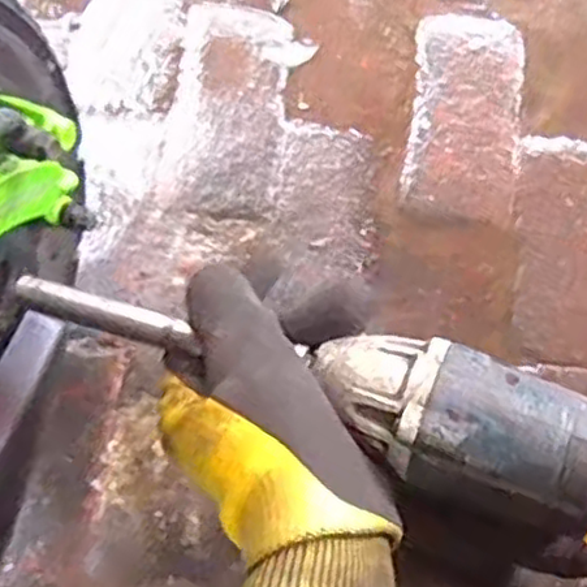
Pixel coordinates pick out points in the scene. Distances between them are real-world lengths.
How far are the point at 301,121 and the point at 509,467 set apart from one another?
473mm

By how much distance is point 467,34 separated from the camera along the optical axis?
2.359ft

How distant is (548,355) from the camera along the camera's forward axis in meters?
0.643

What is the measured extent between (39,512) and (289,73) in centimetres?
41.3

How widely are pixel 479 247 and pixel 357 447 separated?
379 millimetres

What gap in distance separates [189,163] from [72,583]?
0.348 metres

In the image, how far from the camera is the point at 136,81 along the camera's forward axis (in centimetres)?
76.1

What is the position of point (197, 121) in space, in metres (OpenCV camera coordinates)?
(-0.078, -0.149, 0.744)

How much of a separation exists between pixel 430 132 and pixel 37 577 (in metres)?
0.473

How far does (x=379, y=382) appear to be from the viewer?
13.13 inches

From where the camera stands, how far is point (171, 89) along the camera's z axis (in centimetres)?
75.9

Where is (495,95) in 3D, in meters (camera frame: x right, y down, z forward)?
(0.177, -0.173, 0.702)

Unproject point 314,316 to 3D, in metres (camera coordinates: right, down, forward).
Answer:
(0.011, 0.010, 0.364)

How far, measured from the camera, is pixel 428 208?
0.691m

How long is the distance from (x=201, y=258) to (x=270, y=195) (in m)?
0.078

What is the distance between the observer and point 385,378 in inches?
13.15

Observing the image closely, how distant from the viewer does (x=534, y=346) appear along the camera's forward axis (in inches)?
25.48

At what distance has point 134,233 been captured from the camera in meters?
0.731
